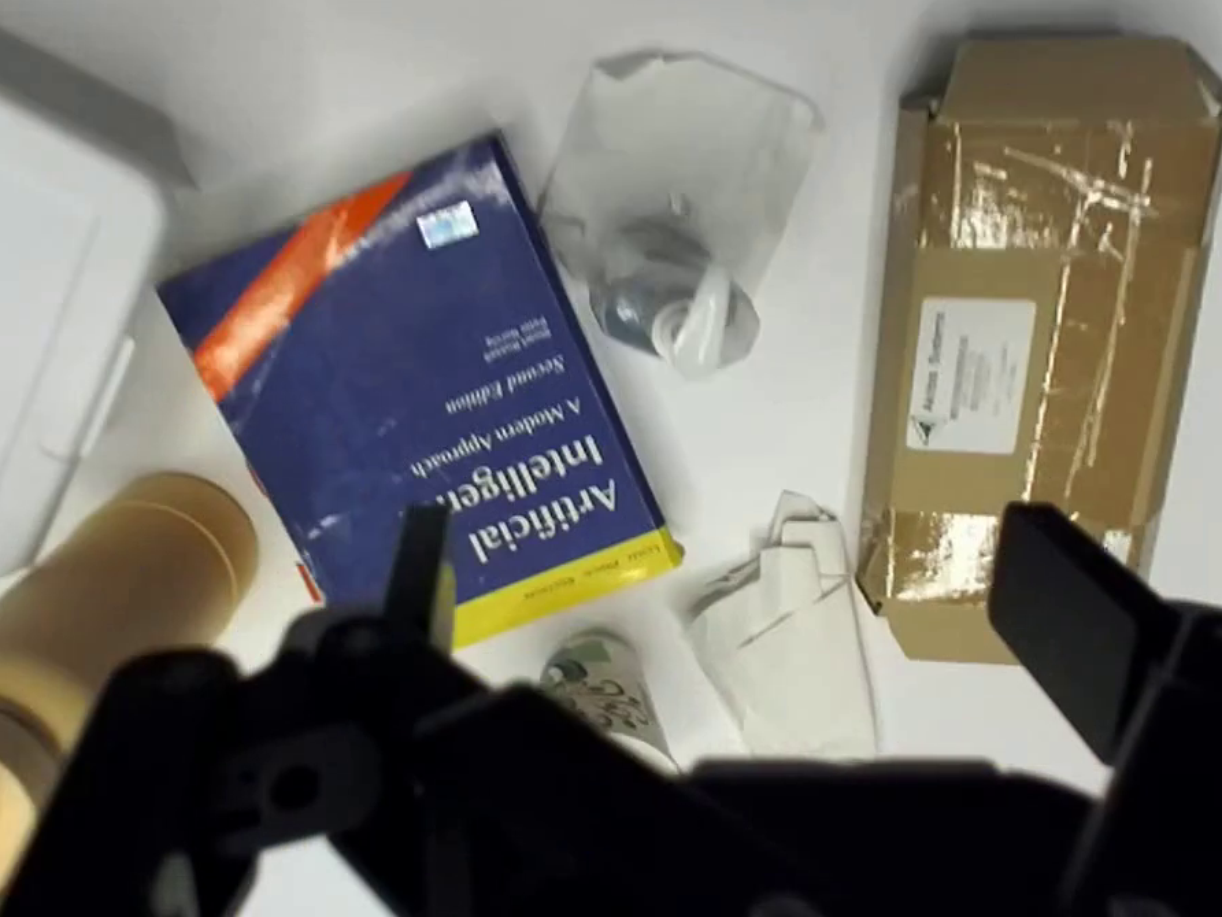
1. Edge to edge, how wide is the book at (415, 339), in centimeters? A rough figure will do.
18
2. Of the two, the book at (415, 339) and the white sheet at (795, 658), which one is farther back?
white sheet
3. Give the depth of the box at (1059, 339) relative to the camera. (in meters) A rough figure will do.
0.47
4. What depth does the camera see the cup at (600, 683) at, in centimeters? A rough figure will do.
53
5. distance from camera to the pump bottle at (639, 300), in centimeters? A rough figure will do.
47
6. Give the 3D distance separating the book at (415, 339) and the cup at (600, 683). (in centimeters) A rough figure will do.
21
